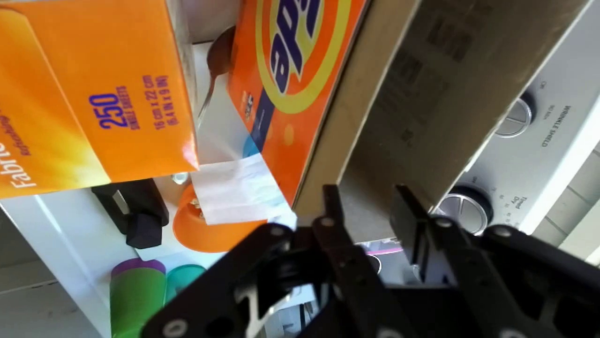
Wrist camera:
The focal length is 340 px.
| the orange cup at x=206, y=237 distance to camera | 19 in |
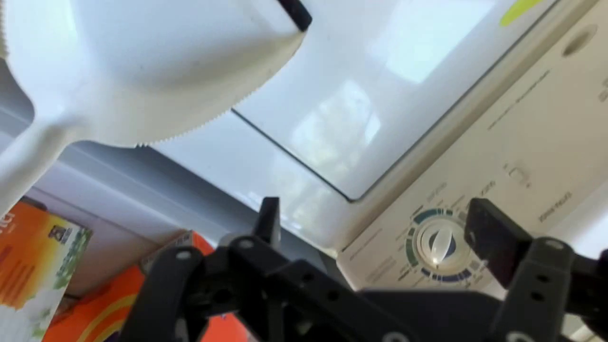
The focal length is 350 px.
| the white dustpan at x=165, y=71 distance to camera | 13 in |
